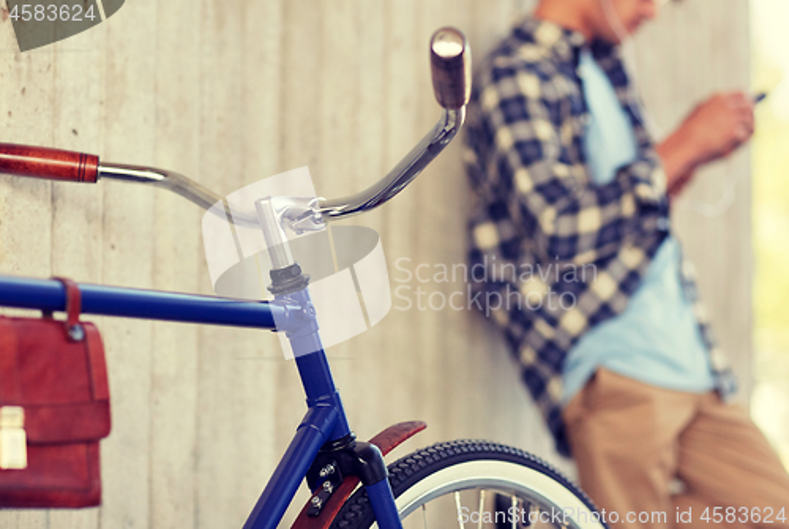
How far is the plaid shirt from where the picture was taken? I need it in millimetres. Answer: 1417 mm
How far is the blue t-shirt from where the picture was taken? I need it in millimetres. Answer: 1509 mm
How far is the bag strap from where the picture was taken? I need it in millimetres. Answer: 871 mm
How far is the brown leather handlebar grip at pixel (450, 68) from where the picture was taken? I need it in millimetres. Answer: 867 mm
